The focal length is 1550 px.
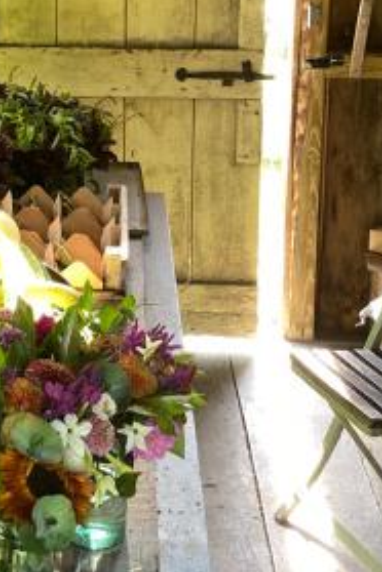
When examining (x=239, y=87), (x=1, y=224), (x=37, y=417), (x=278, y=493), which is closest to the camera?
(x=37, y=417)

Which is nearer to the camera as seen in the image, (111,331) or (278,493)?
(111,331)

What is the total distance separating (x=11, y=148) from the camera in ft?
13.4

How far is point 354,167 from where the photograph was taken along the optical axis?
6.46m

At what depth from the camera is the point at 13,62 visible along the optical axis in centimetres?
607

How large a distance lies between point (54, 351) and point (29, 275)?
3.47ft

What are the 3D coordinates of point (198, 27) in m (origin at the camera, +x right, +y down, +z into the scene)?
(0.03, -1.02, 6.07)

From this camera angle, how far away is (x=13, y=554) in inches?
76.0

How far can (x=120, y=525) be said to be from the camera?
93.8 inches

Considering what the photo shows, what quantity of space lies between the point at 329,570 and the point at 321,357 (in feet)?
1.97

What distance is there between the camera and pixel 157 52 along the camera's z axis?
6.05 m

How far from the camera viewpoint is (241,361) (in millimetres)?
6246

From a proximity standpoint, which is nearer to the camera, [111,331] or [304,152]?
[111,331]

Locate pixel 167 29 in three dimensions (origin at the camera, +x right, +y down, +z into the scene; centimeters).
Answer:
(-9, -101, 607)

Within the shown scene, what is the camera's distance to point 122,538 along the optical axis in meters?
2.40

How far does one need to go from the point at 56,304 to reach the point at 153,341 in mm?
846

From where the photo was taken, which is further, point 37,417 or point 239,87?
point 239,87

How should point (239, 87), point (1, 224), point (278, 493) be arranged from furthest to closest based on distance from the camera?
point (239, 87) > point (278, 493) > point (1, 224)

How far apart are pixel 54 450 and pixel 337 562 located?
8.86ft

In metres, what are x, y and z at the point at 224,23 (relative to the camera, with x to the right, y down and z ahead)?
(0.13, -1.03, 6.06)

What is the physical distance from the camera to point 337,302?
661 cm

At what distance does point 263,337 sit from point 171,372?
14.7 feet

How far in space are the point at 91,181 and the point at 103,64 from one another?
5.61 ft
